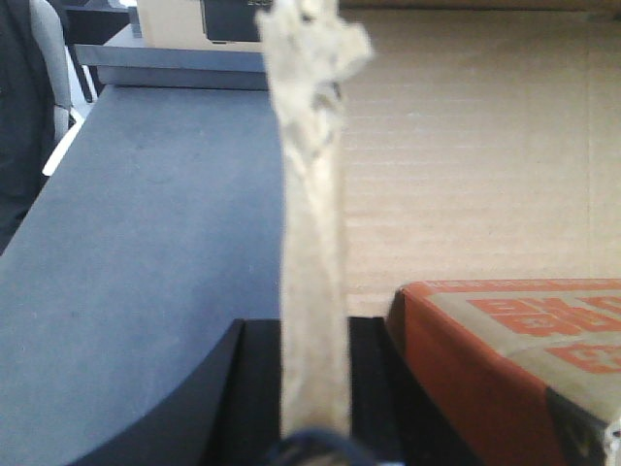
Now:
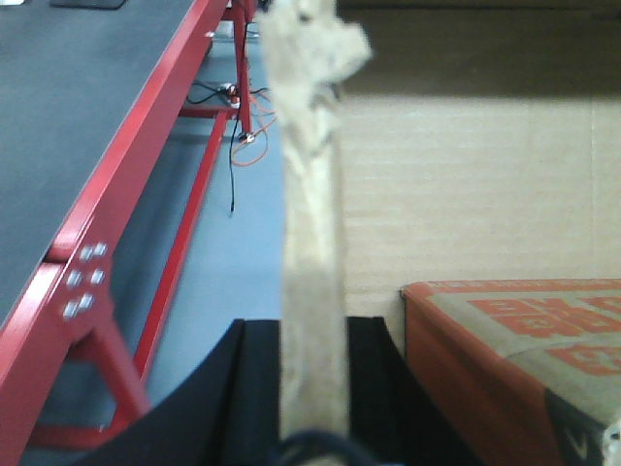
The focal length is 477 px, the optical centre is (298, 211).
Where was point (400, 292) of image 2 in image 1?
[398, 292]
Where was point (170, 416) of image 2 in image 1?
on the gripper
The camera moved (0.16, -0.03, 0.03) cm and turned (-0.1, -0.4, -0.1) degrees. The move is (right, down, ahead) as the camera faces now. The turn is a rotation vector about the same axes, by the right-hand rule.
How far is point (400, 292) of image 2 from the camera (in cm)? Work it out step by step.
In image 1: (398, 292)
Lens distortion: small
Corrected for the turn = (398, 292) rotated by (0.1, 0.4, 0.1) degrees = (401, 291)
Disparity in x = 401 - 400 = 1 px, too small to triangulate
Estimated depth ≈ 26.2 cm
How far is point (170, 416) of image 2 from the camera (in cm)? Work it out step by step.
In image 1: it moves with the camera, so can't triangulate
Estimated depth ≈ 7.3 cm
